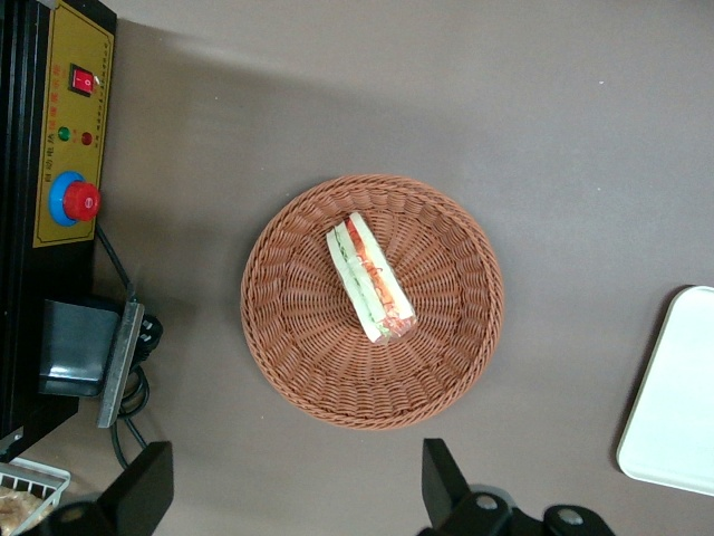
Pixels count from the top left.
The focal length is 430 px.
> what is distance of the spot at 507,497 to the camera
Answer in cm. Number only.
58.1
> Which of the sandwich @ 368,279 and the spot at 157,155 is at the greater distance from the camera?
spot at 157,155
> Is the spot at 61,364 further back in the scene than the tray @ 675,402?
No
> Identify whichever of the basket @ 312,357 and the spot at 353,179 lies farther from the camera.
basket @ 312,357
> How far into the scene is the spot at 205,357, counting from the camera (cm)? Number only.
55.4
